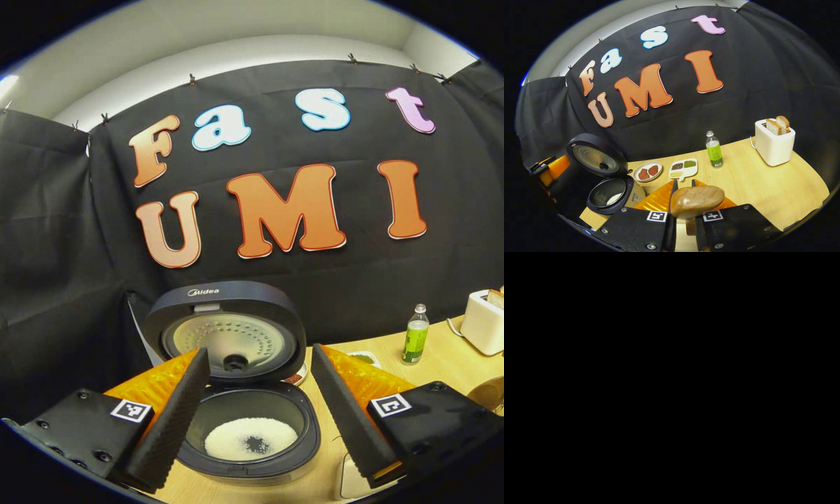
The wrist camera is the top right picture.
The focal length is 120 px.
Give me the depth of the cooker @ <607, 191>. No need to be exact.

0.41 m.

Which sits further from the lens, the plate @ <648, 171> or the green bottle @ <714, 150>?

The plate.

Q: distance between the white toaster @ <773, 146> and the green bottle @ <714, 150>? No need to be exact.

0.26 m.

The white toaster @ <773, 146> — depth? No need to be exact.

0.29 m.

Say how far the surface at <630, 112> is from the plate @ <648, 171>. No need to be exact.

0.46 m.

Out of the surface at <654, 147> and the surface at <645, 91>, which is closer in?

The surface at <645, 91>.

